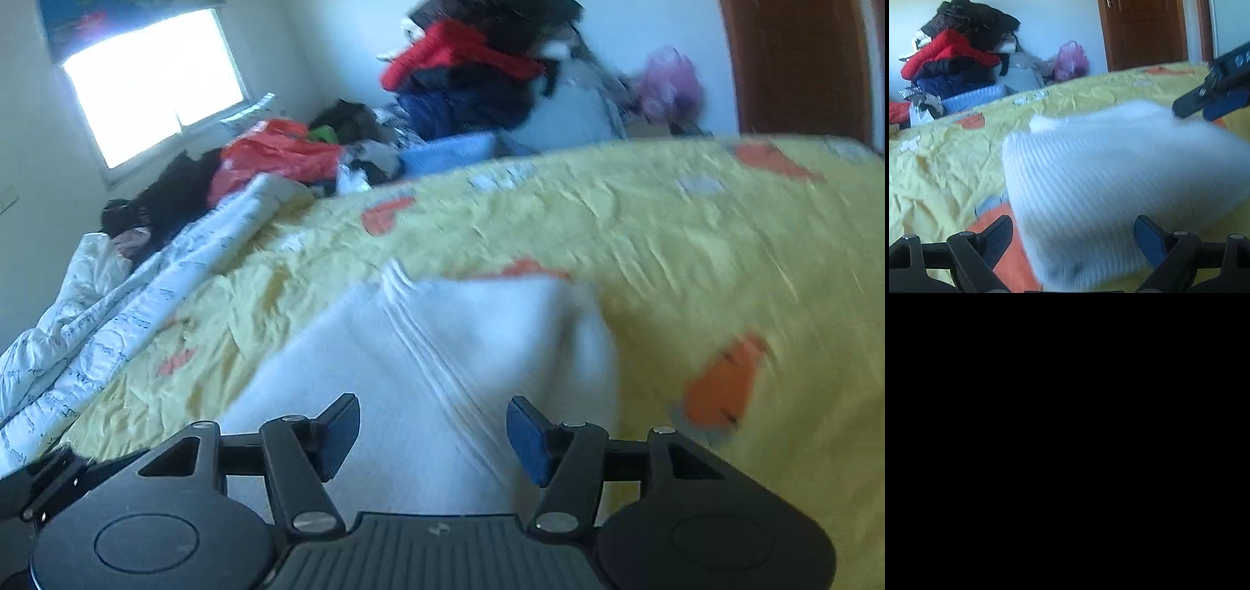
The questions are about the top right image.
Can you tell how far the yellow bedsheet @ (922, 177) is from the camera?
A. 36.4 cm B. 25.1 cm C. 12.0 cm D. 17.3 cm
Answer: A. 36.4 cm
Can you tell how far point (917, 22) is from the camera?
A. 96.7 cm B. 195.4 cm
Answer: B. 195.4 cm
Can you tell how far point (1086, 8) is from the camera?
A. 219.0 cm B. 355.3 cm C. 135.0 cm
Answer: A. 219.0 cm
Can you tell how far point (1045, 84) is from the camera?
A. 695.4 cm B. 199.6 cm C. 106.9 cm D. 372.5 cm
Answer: B. 199.6 cm
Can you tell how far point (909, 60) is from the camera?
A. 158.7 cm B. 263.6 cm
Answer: A. 158.7 cm
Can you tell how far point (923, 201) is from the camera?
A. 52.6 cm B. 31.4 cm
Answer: B. 31.4 cm
